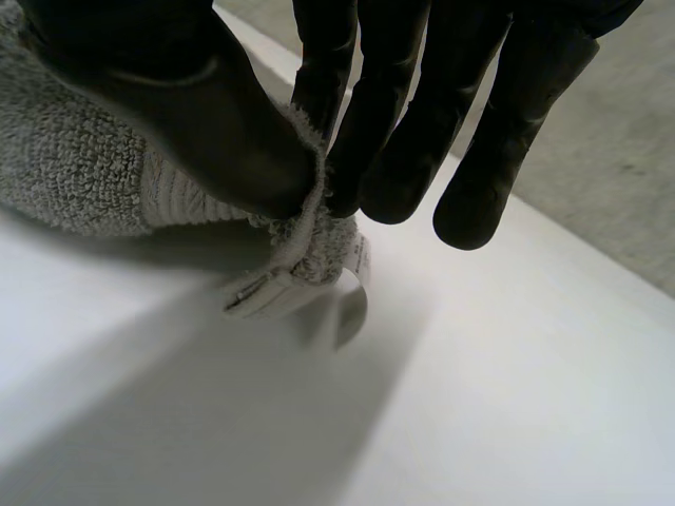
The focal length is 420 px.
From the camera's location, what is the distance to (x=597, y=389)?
0.254m

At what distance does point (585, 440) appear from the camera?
21.0cm

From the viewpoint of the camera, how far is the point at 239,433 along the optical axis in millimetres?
132

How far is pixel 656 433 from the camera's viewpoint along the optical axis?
248 mm

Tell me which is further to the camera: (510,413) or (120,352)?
(510,413)

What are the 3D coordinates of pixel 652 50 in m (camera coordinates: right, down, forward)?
(0.381, -0.239, 0.493)

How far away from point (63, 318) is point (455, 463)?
150 mm

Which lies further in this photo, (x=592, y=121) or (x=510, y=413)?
(x=592, y=121)

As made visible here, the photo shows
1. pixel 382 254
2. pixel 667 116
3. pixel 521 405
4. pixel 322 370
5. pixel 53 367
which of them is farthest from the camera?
pixel 667 116

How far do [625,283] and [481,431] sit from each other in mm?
437

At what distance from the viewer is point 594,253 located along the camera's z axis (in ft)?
1.812

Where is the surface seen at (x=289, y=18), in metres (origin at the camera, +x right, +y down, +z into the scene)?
(-0.073, -0.380, 0.679)

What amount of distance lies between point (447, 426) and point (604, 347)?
8.18 inches

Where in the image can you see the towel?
[74,178]

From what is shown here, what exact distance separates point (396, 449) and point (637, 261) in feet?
1.886

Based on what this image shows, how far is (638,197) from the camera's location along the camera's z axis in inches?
21.38

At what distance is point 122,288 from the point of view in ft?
0.498

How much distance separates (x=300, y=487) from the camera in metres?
0.125
